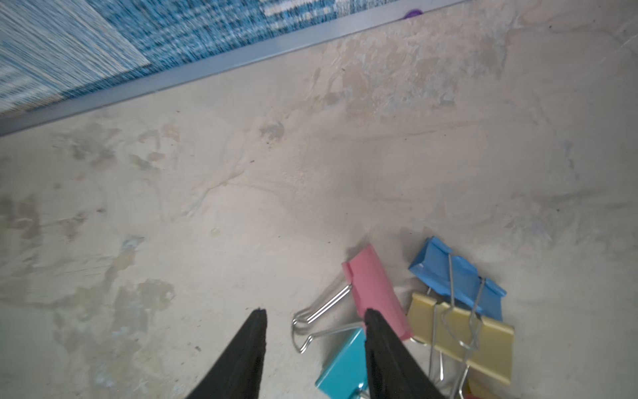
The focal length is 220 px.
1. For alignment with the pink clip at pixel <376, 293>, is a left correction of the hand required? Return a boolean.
false
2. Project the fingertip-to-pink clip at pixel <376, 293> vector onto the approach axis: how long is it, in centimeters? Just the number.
3.4
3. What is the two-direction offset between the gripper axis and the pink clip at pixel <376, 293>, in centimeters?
3.6 to the right and 2.0 down
